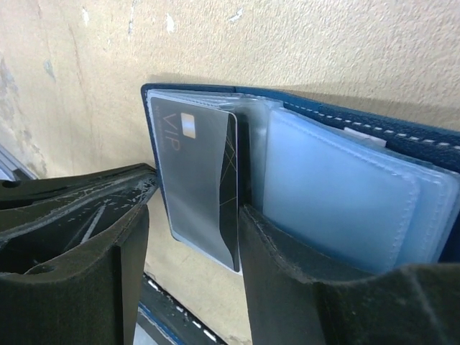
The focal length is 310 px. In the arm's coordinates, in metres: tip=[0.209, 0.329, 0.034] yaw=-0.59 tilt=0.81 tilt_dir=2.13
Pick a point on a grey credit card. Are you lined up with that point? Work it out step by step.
Grey credit card: pixel (192, 127)
Spot straight below the gripper: (204, 201)
Gap right in the picture ≈ -0.007 m
Gap up in the picture ≈ 0.037 m
Picture right, in the arm's axes = (cos(yaw), sin(yaw)) = (cos(-0.59), sin(-0.59)) = (0.831, -0.556)
Picture up, in the arm's axes = (-sin(yaw), cos(yaw)) = (0.556, 0.831)
Move = gap right · picture right + gap up · picture up = -0.007 · (0.831, -0.556) + 0.037 · (0.556, 0.831) = (0.015, 0.035) m
New position = tip + move = (0.209, 0.329) + (0.015, 0.035) = (0.224, 0.364) m
Distance to move = √(0.015² + 0.035²) = 0.038 m
Lined up (within 0.02 m)? 0.038 ≥ 0.02, so no
